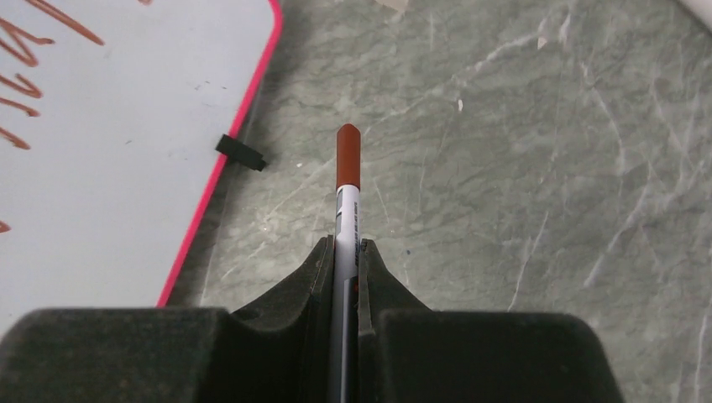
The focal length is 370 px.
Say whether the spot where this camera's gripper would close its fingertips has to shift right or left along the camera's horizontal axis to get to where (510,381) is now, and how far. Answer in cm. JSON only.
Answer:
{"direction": "right", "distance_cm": 1.8}

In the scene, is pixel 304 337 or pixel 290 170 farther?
pixel 290 170

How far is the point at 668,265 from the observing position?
24.9cm

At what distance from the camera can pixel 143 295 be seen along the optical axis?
258 mm

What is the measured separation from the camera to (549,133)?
262mm

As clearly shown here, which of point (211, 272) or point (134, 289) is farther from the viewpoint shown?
point (211, 272)

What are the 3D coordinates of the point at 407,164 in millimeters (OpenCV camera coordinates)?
(34, -26, 274)

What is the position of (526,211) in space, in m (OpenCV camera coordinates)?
(0.119, 0.009, 0.262)

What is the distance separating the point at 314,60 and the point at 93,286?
226 mm

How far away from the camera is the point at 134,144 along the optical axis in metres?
0.238

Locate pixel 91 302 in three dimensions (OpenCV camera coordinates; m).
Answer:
(-0.185, 0.070, 0.246)

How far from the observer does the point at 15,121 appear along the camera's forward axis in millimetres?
212

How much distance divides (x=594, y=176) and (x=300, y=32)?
24.6 cm

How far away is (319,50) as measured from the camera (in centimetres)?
28.6

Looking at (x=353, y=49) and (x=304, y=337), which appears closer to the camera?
(x=304, y=337)

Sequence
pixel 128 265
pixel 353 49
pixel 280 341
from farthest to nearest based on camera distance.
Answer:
pixel 353 49 > pixel 128 265 > pixel 280 341

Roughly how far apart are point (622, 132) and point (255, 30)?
26.8cm

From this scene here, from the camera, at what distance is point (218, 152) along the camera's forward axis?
0.259m

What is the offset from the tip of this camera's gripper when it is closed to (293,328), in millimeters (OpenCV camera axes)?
(-5, 2, -91)

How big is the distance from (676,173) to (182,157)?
0.343 metres

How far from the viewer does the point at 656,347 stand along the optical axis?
248 millimetres

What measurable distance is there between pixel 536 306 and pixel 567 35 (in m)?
0.197

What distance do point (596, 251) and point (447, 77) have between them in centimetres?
16.4

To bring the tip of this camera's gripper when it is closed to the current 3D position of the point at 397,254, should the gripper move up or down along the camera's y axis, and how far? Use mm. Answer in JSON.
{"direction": "down", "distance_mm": 22}

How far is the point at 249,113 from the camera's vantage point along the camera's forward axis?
0.953 feet

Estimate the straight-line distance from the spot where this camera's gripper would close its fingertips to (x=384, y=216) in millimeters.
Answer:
127

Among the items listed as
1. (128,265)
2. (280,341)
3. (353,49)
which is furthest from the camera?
(353,49)
